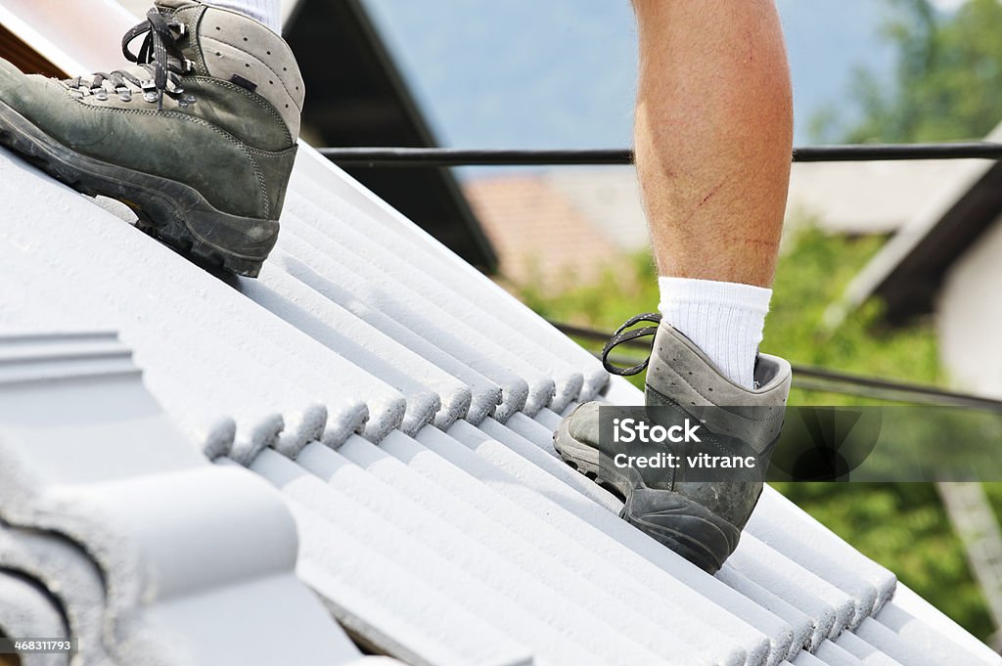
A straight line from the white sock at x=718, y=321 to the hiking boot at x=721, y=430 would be 0.08 m long.
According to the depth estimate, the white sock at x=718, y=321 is 1.54 m from the camera.
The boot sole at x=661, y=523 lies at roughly 1.54 m from the camera.
